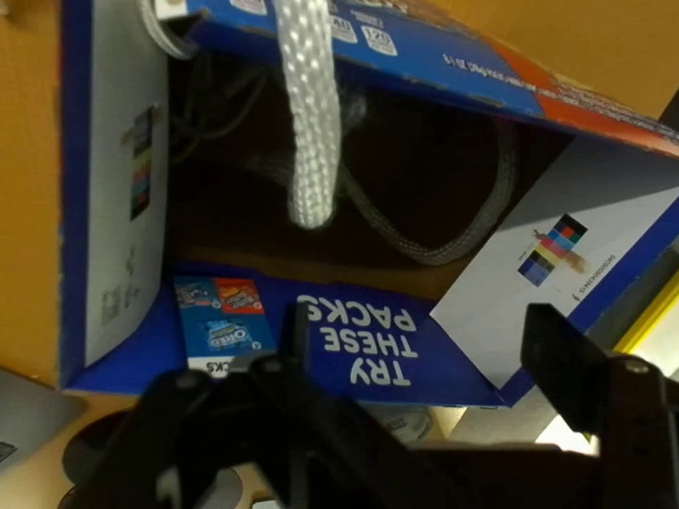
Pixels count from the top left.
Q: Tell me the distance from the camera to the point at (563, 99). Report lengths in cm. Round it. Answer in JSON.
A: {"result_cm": 20}
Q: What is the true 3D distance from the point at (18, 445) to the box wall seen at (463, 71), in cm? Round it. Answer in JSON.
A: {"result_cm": 59}
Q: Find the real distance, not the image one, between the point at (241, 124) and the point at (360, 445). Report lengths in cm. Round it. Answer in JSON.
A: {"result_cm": 33}
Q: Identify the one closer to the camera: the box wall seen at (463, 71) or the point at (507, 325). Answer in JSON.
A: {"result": "box wall seen at (463, 71)"}
